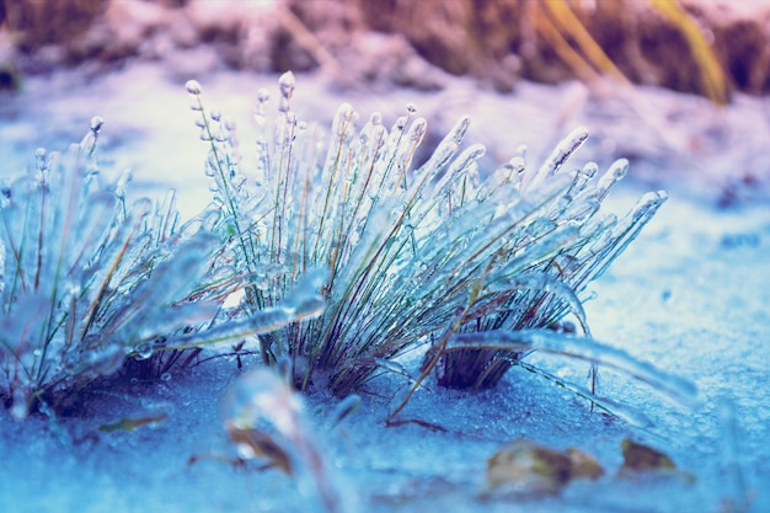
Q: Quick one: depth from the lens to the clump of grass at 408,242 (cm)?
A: around 56.3 cm
